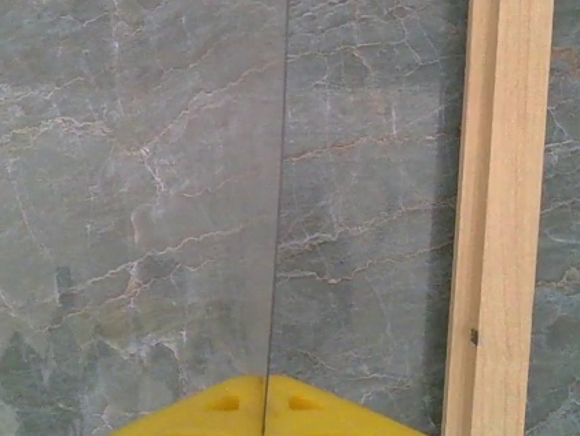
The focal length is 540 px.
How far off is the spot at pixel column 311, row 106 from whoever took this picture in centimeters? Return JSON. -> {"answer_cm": 20.1}
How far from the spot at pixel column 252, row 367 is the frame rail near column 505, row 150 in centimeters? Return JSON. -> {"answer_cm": 12.0}
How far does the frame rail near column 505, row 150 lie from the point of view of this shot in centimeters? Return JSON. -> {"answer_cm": 17.9}
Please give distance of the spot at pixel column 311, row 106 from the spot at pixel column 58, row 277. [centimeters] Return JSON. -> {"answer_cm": 11.7}
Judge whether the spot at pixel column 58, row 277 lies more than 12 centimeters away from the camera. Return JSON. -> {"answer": true}
